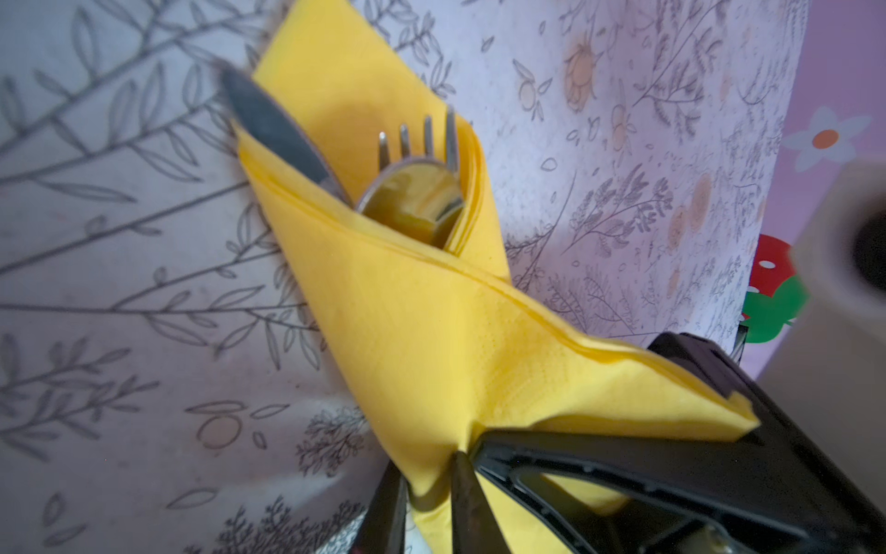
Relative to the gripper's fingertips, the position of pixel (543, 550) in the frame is lower.
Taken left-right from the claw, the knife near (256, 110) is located 3.0cm to the left.
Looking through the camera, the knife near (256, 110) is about 5.6cm away.
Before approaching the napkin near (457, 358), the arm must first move 0.7cm to the right and 3.8cm up.
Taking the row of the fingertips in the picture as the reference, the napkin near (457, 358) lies above it.
